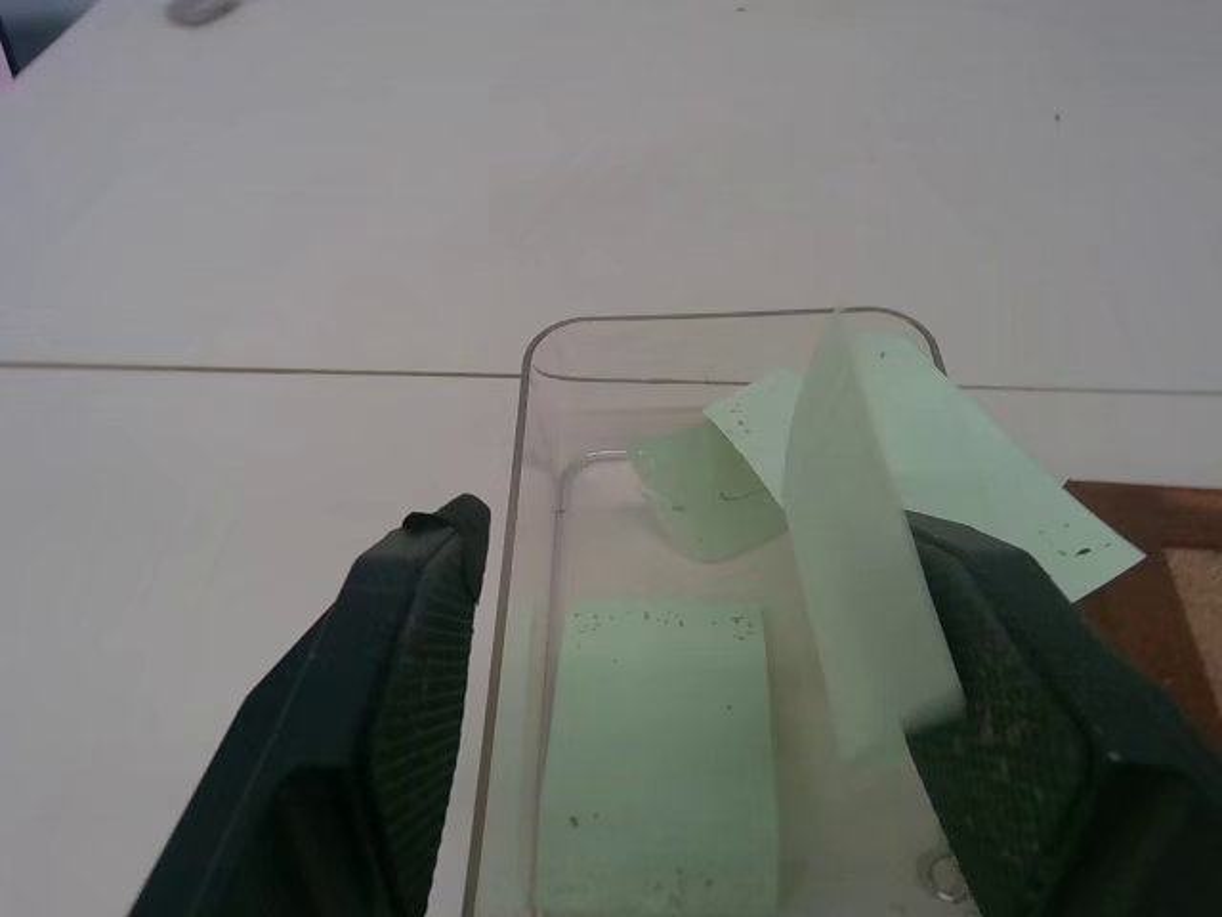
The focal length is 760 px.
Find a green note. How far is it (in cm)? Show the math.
Pixel: (659, 778)
Opposite edges: (547, 759), (772, 759)
Size in the image = 772 - 547 = 225 px
Actual size ≈ 5.3 cm
Distance from the camera = focal length * actual size / size in the image = 760 * 5.3 / 225 = 17.9 cm
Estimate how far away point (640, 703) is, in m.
0.186
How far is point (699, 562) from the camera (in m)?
0.221
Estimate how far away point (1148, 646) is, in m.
0.189
